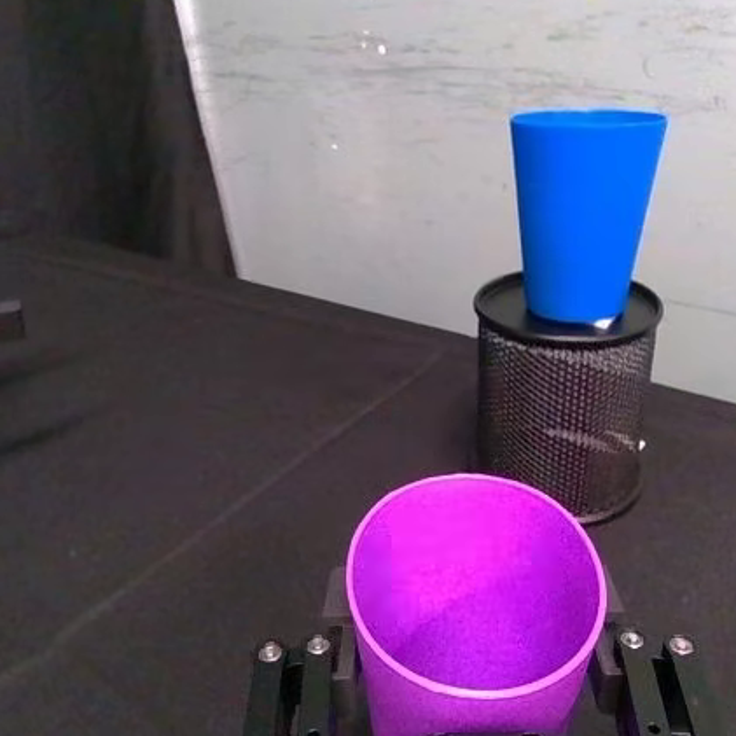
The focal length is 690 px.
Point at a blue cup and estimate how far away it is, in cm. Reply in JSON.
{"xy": [584, 163], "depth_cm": 26.2}
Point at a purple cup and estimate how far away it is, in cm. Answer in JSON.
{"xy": [476, 579], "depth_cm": 16.8}
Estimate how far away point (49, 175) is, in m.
0.823
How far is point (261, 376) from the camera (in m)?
0.470
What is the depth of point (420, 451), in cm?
38.5
